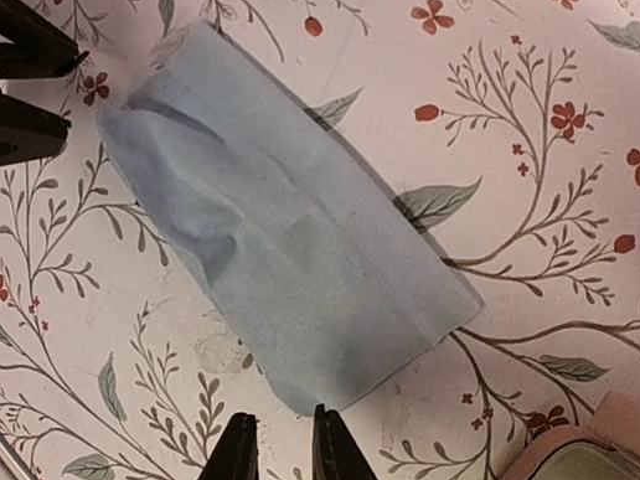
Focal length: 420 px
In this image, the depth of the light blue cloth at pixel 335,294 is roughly 13.1 centimeters.
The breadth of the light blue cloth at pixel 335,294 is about 6.5 centimeters.
